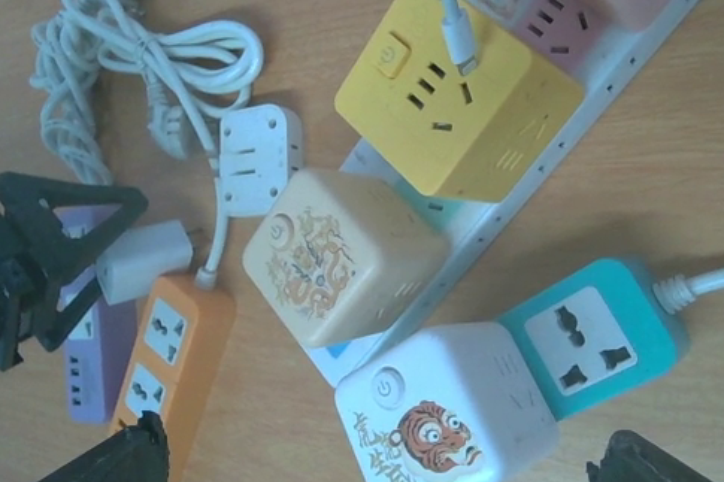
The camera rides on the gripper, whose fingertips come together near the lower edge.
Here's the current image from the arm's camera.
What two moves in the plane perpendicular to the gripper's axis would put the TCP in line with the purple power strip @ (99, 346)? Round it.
20 centimeters left, 17 centimeters down
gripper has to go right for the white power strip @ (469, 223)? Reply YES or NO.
YES
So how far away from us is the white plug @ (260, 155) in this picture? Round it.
around 35 centimeters
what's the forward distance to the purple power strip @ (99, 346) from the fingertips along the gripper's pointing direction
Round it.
around 27 centimeters
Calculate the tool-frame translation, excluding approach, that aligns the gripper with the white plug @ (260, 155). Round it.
7 centimeters left, 3 centimeters down
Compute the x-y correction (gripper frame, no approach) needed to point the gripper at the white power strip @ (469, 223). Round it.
4 centimeters right, 3 centimeters down
